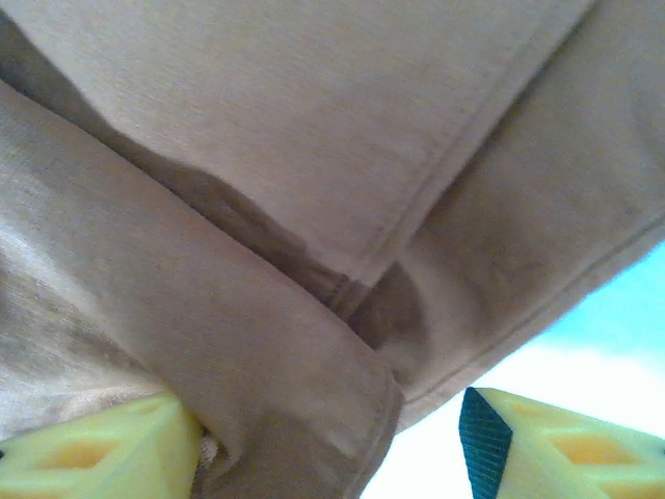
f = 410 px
camera depth of the spot at pixel [502, 451]: 7.3 cm.
the spot at pixel [132, 467] camera depth: 6.3 cm.
the spot at pixel [607, 389] to the spot at pixel [132, 467] straight line: 11.7 cm.
the spot at pixel [607, 389] depth value: 11.1 cm.
the spot at pixel [242, 323] range from camera: 9.0 cm.
